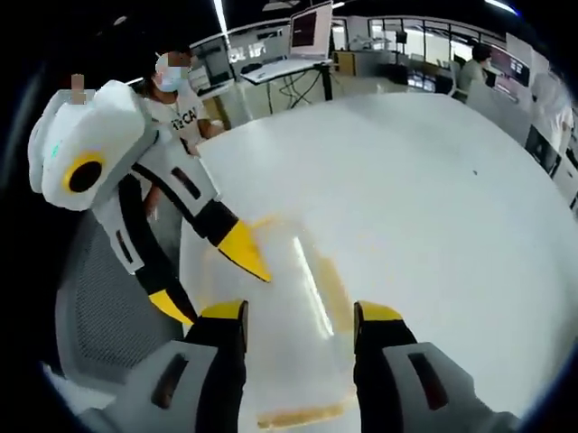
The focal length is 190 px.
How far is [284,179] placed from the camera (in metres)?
0.335

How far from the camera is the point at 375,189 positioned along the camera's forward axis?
11.20 inches

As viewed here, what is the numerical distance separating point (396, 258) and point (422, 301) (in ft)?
0.211

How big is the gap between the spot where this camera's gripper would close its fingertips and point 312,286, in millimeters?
87

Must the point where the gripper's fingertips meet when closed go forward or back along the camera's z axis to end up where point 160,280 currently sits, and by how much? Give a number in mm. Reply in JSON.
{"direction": "back", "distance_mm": 19}

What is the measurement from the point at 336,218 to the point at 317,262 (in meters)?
0.071

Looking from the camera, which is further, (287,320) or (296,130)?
(296,130)

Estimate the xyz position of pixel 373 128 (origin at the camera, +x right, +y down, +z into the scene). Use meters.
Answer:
(0.190, -0.226, 0.409)

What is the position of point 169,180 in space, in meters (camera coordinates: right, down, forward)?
(-0.081, -0.025, 0.101)

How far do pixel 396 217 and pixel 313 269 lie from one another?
13.8 cm

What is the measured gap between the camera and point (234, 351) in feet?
0.195

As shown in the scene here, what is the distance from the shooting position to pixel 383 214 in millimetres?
254

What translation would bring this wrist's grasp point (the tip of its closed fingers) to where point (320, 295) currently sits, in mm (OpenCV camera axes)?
(15, 30, 76)

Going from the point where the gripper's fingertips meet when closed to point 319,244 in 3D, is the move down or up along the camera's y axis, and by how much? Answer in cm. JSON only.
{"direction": "up", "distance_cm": 2.4}

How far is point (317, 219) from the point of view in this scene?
269 mm

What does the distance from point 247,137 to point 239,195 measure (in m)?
0.237

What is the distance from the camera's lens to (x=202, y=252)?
10.61 inches

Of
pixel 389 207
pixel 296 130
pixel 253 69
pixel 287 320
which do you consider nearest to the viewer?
pixel 287 320

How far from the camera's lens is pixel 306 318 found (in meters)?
0.189

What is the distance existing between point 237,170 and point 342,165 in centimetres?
21.5

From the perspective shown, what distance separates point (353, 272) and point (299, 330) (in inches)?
3.57

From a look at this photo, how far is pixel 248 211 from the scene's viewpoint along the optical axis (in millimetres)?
302

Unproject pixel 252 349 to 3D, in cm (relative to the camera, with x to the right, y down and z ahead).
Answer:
(-4.9, 14.5, 17.5)

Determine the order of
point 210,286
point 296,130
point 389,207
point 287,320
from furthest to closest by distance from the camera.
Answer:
1. point 296,130
2. point 389,207
3. point 210,286
4. point 287,320

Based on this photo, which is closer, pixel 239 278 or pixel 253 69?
pixel 239 278

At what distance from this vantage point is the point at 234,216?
120mm

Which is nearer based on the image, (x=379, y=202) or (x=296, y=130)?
(x=379, y=202)
